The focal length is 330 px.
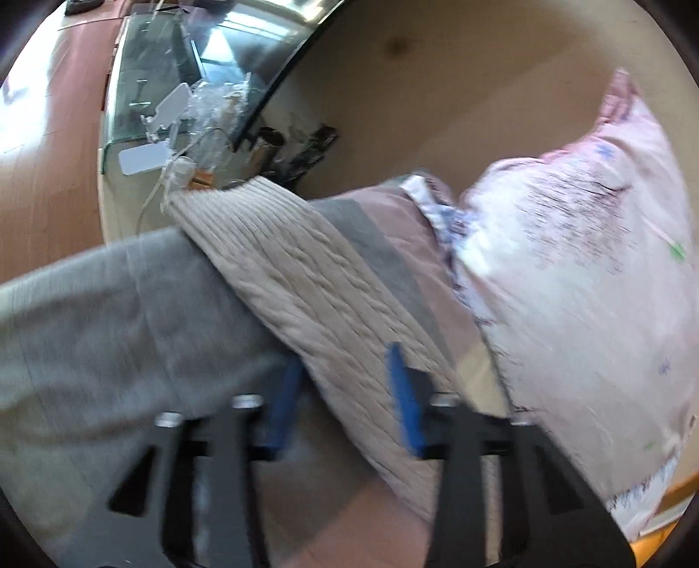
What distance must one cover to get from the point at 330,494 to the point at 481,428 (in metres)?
0.111

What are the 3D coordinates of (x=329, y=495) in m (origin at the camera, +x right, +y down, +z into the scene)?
(-0.011, 0.102, 0.143)

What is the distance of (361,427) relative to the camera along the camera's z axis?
14.3 centimetres

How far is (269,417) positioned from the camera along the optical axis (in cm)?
7.5

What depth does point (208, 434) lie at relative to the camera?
6.7 centimetres

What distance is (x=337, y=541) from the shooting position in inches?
5.19

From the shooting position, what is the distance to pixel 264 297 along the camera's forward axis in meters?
0.137

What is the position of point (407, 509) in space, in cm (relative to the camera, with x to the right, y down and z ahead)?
(3.9, 13.5, 16.7)

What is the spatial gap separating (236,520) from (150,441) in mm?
34

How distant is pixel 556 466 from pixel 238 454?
7.6cm

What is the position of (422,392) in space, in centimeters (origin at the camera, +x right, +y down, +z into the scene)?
(2.2, 2.6, 8.8)

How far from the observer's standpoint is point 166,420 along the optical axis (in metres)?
0.068

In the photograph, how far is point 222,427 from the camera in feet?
0.221

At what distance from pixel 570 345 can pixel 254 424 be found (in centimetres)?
28.6

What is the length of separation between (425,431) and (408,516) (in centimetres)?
14.4

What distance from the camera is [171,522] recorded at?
0.043 metres

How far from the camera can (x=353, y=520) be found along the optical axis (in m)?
0.144
